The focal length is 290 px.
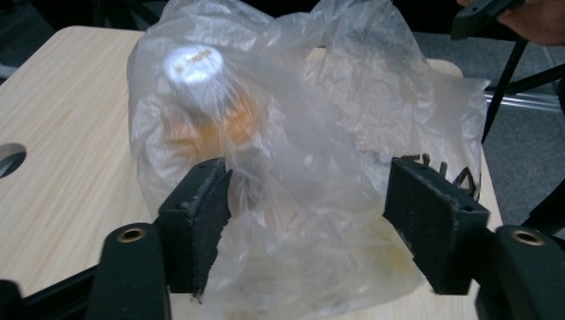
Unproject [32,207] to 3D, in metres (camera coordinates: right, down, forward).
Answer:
(-0.245, 0.046, 0.281)

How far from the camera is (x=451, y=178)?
8.88 inches

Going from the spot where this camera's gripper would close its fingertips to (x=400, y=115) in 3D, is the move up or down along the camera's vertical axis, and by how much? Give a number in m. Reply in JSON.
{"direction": "up", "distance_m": 0.047}

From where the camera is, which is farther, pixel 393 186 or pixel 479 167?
pixel 479 167

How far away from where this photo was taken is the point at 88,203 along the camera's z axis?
0.283 meters

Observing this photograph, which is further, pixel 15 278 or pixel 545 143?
pixel 545 143

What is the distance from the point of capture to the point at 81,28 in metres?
0.450

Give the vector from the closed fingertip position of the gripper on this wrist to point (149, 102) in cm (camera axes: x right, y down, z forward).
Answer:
(-7.1, -3.5, 2.0)

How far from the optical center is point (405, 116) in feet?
0.836

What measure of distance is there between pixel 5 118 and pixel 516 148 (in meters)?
1.413

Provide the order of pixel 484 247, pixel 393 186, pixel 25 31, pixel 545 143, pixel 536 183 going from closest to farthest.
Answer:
pixel 484 247, pixel 393 186, pixel 536 183, pixel 545 143, pixel 25 31

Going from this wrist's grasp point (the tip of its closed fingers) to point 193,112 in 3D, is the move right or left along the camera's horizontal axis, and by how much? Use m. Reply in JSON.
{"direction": "left", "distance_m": 0.052}

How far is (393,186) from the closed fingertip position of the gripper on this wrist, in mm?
32

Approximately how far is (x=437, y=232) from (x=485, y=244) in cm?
1.1

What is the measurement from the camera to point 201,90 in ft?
0.454

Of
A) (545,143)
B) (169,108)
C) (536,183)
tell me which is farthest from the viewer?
(545,143)

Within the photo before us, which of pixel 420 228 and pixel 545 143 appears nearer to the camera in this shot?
pixel 420 228

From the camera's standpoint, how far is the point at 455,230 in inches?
2.74

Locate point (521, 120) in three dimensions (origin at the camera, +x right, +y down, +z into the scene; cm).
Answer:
(96.0, -15.9, 115.2)

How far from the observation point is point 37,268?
24.9 cm

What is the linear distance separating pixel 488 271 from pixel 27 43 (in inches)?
84.43

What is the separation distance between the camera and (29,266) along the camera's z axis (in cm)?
25.0

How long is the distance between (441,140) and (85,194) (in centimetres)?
33.4

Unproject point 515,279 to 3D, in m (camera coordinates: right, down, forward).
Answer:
(0.045, 0.023, 0.055)

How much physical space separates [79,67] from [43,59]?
0.062 m

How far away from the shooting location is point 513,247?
6.1 cm

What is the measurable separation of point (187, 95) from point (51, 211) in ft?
0.794
